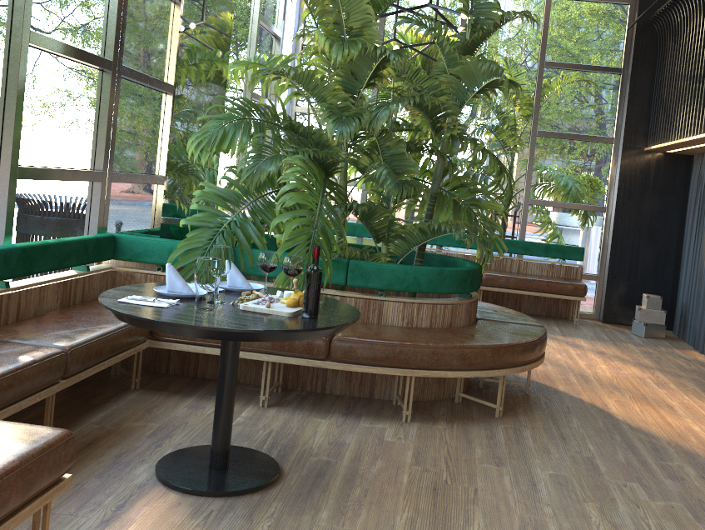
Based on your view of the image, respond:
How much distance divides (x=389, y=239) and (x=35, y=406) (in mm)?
2361

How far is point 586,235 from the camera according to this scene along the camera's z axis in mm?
8574

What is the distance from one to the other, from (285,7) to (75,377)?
6184 millimetres

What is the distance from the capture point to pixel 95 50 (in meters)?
4.61

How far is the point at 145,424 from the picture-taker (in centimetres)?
389

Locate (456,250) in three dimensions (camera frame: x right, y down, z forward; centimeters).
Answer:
(125, -18, 882)

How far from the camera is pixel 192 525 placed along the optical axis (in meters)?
2.87

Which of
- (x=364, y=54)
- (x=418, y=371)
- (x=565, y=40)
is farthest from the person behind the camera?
(x=565, y=40)

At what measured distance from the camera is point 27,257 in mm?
3850

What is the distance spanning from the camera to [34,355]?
3.22m

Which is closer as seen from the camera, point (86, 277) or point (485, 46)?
point (86, 277)

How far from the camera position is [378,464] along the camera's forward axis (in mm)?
3598

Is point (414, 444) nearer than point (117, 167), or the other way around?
point (414, 444)

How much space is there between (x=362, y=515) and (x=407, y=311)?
1.74 metres

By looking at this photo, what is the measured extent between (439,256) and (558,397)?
1335 mm

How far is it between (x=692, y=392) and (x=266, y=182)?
11.6ft

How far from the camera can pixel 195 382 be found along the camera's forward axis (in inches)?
185

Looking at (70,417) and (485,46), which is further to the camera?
(485,46)

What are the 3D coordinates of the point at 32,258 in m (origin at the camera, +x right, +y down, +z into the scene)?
(-1.62, -0.04, 3.89)

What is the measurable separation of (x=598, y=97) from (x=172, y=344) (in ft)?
20.2

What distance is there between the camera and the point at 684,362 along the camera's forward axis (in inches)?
260

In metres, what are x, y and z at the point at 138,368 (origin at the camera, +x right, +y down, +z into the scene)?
(-1.23, 0.59, 4.44)

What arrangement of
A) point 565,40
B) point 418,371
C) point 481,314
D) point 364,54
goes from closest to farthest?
point 418,371 < point 364,54 < point 481,314 < point 565,40
